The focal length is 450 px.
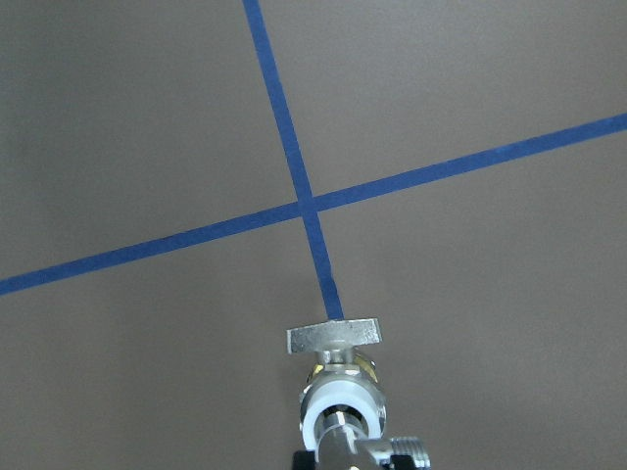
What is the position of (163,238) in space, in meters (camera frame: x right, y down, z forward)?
(-0.100, 0.003, 0.304)

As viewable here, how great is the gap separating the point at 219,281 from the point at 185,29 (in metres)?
0.174

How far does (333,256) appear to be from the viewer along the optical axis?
0.294 meters

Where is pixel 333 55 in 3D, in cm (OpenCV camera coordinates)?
(1.4, -11.9, 30.1)

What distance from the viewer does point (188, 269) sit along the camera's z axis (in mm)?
302

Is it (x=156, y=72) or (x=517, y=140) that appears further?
(x=156, y=72)

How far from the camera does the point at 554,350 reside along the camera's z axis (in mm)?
280

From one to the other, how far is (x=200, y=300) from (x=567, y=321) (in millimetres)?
233

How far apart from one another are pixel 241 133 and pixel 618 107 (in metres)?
0.240

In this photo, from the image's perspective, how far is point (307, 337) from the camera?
23.4 centimetres

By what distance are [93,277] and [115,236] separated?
3.1cm

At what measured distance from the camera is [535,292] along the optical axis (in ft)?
0.926

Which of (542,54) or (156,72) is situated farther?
(156,72)

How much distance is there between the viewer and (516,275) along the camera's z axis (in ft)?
0.931

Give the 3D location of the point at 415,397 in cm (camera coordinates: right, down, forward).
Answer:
(6.5, 10.2, 28.5)

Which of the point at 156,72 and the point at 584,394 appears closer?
the point at 584,394

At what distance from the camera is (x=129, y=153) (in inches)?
12.18

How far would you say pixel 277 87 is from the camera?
30.3 centimetres

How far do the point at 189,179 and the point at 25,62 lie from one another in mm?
148

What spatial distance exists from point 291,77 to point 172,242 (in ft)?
0.444

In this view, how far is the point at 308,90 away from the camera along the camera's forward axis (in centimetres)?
30.1
